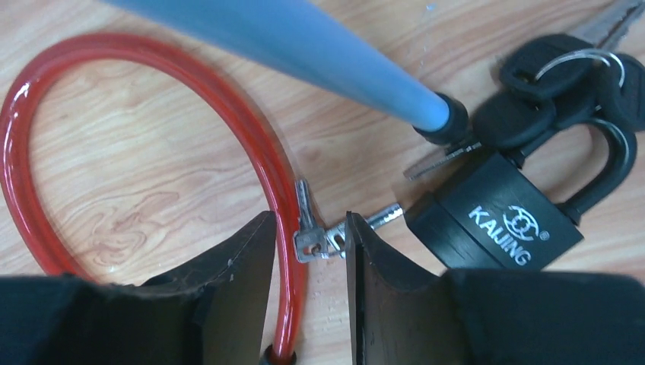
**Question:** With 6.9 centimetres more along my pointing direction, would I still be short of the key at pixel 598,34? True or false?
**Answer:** false

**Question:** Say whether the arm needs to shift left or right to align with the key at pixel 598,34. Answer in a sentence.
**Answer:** I'd say right.

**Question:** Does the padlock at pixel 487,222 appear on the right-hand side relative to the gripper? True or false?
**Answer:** true

